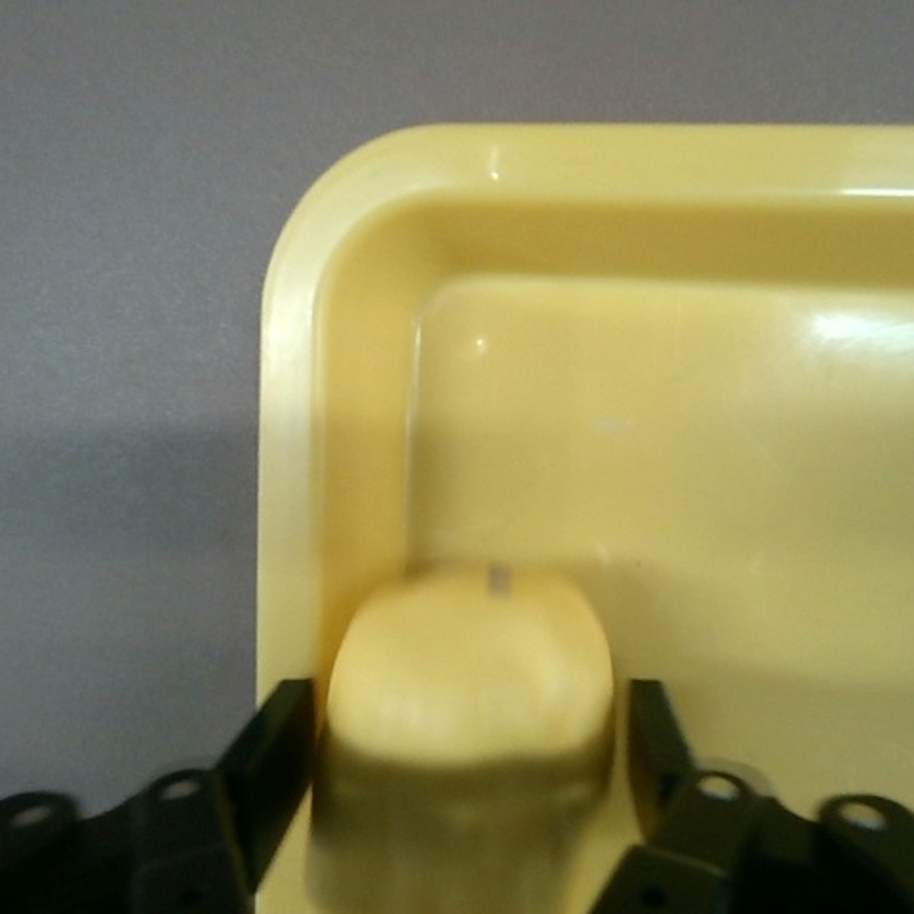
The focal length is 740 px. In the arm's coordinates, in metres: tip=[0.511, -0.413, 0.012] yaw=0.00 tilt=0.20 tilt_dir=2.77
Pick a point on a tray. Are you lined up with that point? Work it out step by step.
Tray: at (758, 417)
Going straight down, the gripper lands at: (471, 744)
Offset right in the picture ≈ 0.065 m
Offset up in the picture ≈ 0.072 m
Picture right, in the arm's axes = (cos(yaw), sin(yaw)) = (cos(0.00), sin(0.00)) = (1.000, 0.000)
Picture up, in the arm's axes = (-sin(yaw), cos(yaw)) = (0.000, 1.000)
Move = offset right × picture right + offset up × picture up = 0.065 × (1.000, 0.000) + 0.072 × (0.000, 1.000) = (0.065, 0.072) m
Target = tip + move = (0.511, -0.413) + (0.065, 0.072) = (0.576, -0.341) m
Length of the move = √(0.065² + 0.072²) = 0.097 m
Lined up (within 0.02 m)? 0.097 ≥ 0.02, so no
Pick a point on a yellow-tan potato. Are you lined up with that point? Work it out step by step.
Yellow-tan potato: at (469, 659)
Going straight down, the gripper lands at: (471, 744)
Offset right in the picture ≈ 0.005 m
Offset up in the picture ≈ 0.025 m
Picture right, in the arm's axes = (cos(yaw), sin(yaw)) = (cos(0.00), sin(0.00)) = (1.000, 0.000)
Picture up, in the arm's axes = (-sin(yaw), cos(yaw)) = (0.000, 1.000)
Move = offset right × picture right + offset up × picture up = 0.005 × (1.000, 0.000) + 0.025 × (0.000, 1.000) = (0.005, 0.025) m
Target = tip + move = (0.511, -0.413) + (0.005, 0.025) = (0.516, -0.388) m
Length of the move = √(0.005² + 0.025²) = 0.025 m
Lined up (within 0.02 m)? 0.025 ≥ 0.02, so no
